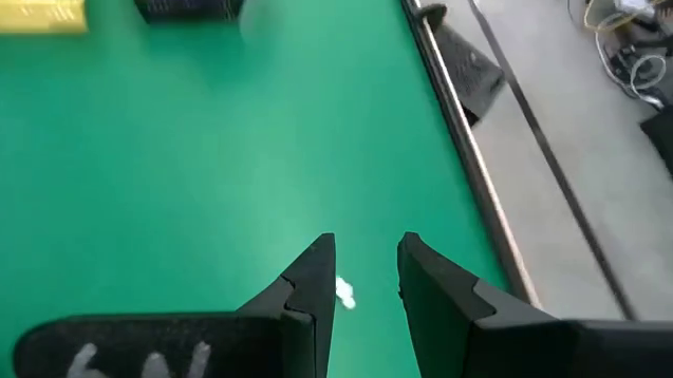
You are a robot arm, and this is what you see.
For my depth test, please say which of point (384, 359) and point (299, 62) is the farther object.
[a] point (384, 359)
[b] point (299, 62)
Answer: b
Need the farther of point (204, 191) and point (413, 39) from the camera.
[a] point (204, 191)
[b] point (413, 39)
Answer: b
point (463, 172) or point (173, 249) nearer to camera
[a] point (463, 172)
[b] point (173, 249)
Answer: b
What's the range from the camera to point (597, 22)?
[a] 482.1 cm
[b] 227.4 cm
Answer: b
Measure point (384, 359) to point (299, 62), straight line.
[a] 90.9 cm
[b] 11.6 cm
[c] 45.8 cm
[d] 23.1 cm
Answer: c
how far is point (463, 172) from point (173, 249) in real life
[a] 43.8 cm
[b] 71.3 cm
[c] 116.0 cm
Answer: a
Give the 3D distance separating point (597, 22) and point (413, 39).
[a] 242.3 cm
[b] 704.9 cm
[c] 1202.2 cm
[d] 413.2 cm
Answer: a
